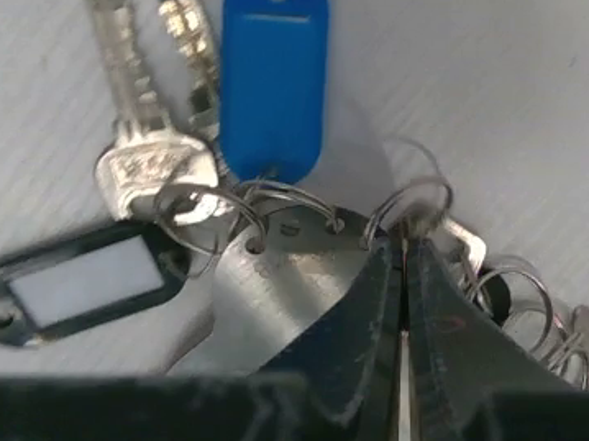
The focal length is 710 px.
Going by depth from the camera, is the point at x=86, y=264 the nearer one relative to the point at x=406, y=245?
no

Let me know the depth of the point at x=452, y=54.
6.2 inches

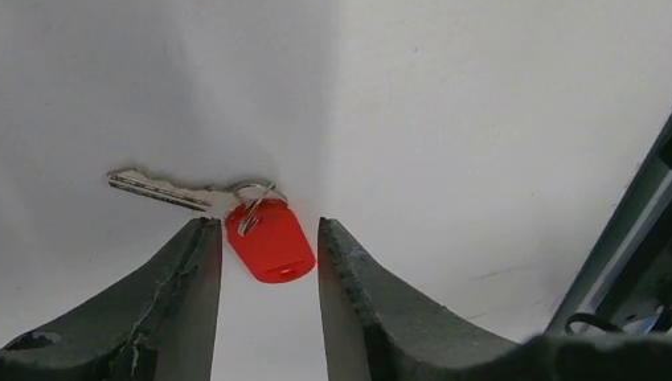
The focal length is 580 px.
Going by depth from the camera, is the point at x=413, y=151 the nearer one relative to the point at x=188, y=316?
no

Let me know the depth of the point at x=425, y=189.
7.7 inches

